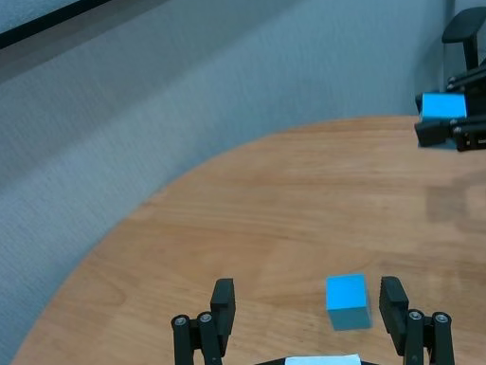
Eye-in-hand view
(1) Does the cube @ (348, 301) measure less than 1.3 cm from side to side?
Solution: nope
(2) How much distance separates the camera from the cube @ (348, 301) in cm? Number only.
Solution: 27.7
